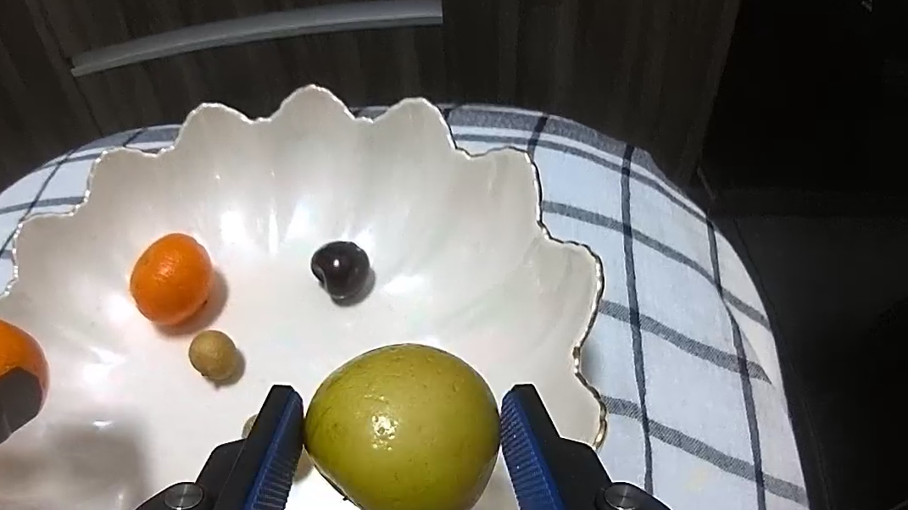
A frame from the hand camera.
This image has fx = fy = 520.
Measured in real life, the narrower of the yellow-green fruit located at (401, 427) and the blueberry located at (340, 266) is the blueberry.
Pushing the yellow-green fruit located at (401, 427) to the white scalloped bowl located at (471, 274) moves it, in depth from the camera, farther
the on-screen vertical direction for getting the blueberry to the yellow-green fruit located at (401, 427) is down
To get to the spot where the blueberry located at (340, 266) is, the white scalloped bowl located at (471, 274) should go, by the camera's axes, 59 mm left, 3 mm up and 12 mm forward.
